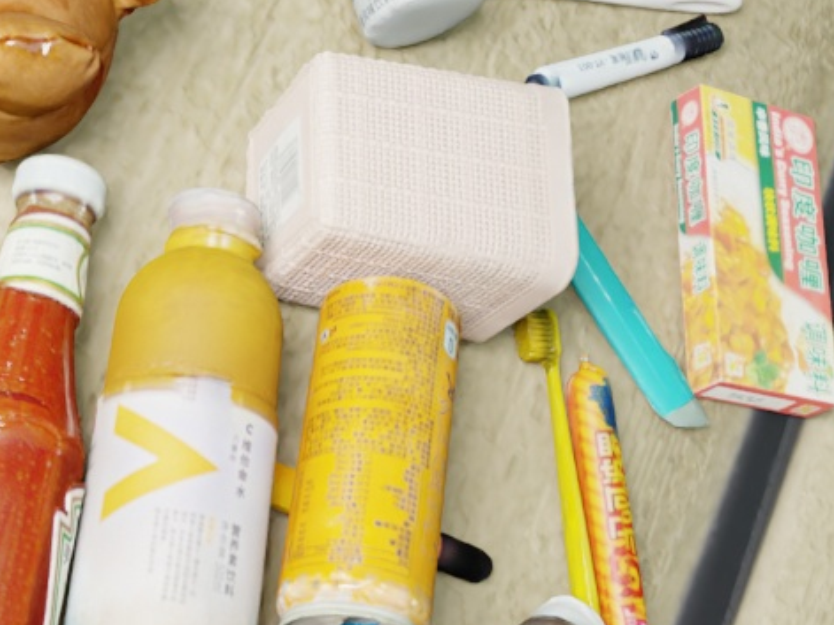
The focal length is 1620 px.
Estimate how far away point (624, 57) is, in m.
0.790
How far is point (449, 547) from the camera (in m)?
0.654
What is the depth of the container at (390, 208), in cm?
66.7
